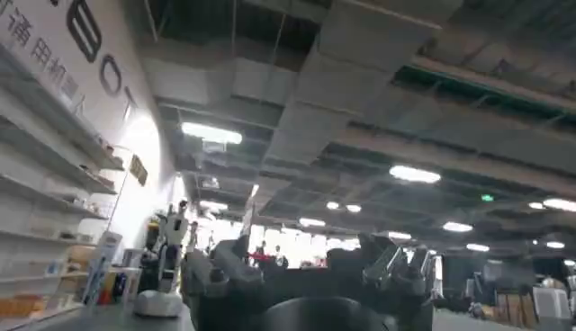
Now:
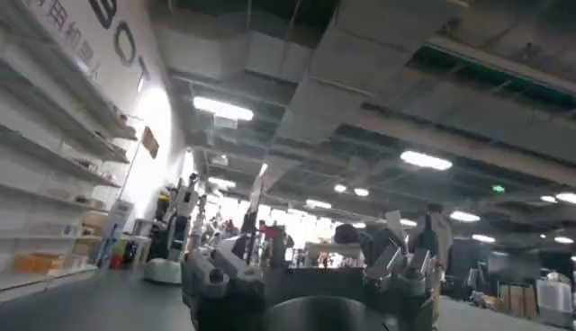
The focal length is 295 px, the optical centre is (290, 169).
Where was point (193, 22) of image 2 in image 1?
[179, 51]
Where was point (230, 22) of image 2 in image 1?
[215, 49]
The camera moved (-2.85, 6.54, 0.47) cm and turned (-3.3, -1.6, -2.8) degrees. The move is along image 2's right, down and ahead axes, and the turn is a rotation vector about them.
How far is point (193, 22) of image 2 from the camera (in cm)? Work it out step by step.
In image 1: (179, 51)
Lens distortion: small
Without the rotation = (179, 51) rotated by (3.3, 1.6, 2.8) degrees = (192, 27)
Parallax in y = 27 - 22 = 5 px, too small to triangulate
Estimated depth: about 381.3 cm
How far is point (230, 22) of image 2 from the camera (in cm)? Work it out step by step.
In image 1: (215, 49)
Lens distortion: small
Without the rotation = (215, 49) rotated by (3.3, 1.6, 2.8) degrees = (228, 26)
Parallax in y = 26 - 22 = 4 px, too small to triangulate
Estimated depth: about 384.3 cm
